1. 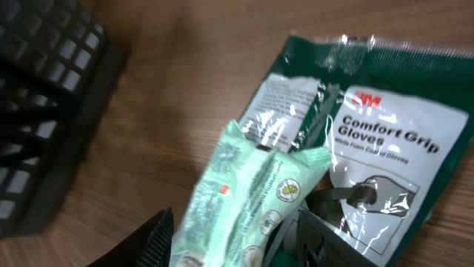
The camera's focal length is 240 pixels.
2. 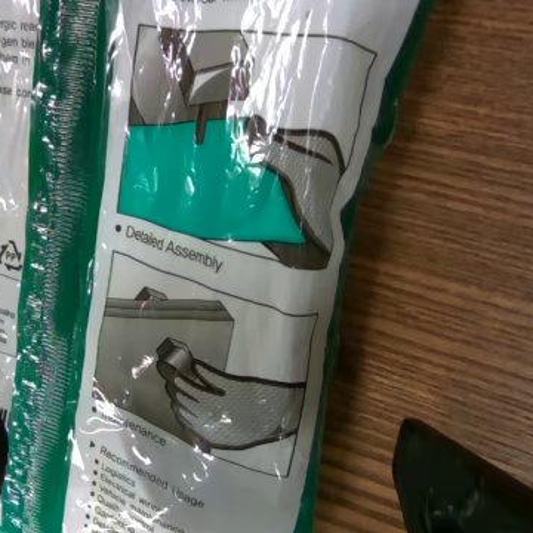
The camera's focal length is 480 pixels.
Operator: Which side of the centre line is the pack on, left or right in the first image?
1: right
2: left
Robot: 1
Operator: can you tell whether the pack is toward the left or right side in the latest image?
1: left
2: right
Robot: 1
